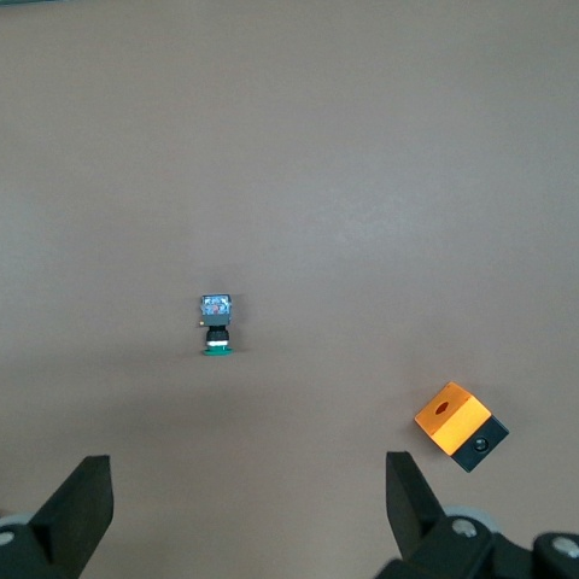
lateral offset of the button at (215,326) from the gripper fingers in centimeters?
left 7

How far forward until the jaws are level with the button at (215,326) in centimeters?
43

